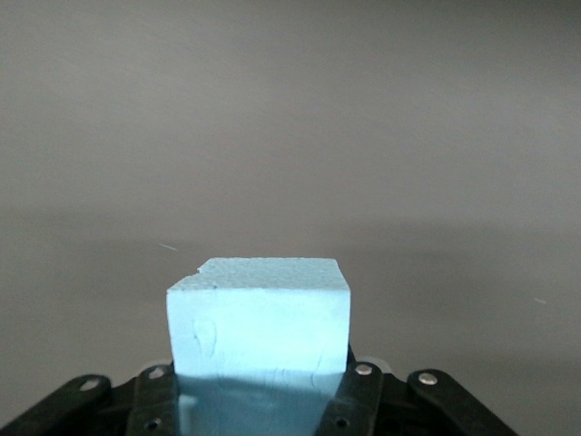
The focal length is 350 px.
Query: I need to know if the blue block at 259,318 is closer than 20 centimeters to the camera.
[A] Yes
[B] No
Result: A
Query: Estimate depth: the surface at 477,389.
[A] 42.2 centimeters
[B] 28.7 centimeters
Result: A
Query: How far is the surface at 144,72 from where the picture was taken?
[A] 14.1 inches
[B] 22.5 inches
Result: A
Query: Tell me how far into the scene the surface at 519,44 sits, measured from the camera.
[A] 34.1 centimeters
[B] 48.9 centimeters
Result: A
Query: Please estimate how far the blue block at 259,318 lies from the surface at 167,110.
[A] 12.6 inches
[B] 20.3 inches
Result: A
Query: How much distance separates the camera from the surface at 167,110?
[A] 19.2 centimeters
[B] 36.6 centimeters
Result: B
